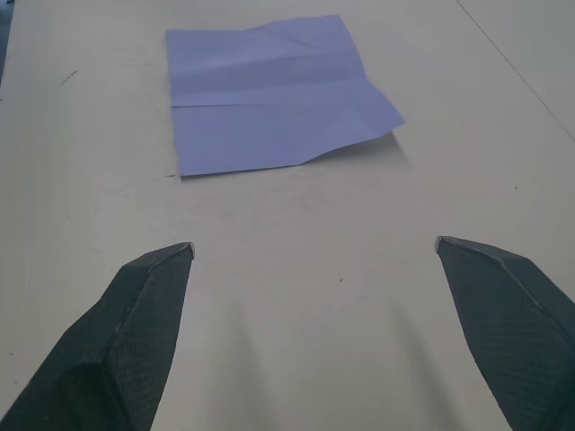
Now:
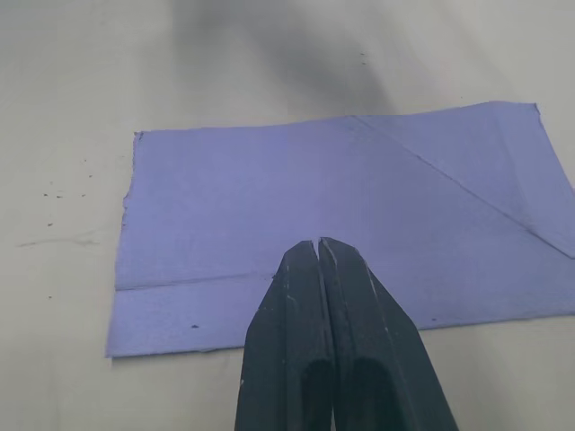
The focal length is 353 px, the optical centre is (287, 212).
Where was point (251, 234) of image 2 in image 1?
[246, 65]
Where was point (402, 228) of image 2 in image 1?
[311, 61]
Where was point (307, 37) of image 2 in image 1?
out of view
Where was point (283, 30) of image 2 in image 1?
out of view
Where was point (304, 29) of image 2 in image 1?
out of view
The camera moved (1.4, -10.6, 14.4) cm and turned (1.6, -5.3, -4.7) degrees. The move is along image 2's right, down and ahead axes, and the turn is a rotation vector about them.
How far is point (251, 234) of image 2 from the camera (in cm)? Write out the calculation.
Same point in image 1: (246, 65)
Lens distortion: small
Without the rotation = (246, 65) rotated by (-1.6, 5.3, 4.7) degrees = (291, 76)
Parallax in y = 76 - 234 = -158 px
Pixels from centre = 76 - 212 = -136 px
Depth = (focal length * move down - pixels from centre * move ahead) / parallax = (353 * (-10.6) - (-136) * 14.4) / (-158) = (-3741.8 - (-1958.4)) / (-158) = -1783.4 / (-158) = 11.3 cm
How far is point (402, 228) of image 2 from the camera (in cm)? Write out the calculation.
Same point in image 1: (311, 61)
Lens distortion: small
Without the rotation = (311, 61) rotated by (-1.6, 5.3, 4.7) degrees = (356, 75)
Parallax in y = 75 - 228 = -153 px
Pixels from centre = 75 - 212 = -137 px
Depth = (focal length * move down - pixels from centre * move ahead) / parallax = (353 * (-10.6) - (-137) * 14.4) / (-153) = (-3741.8 - (-1972.8)) / (-153) = -1769 / (-153) = 11.6 cm
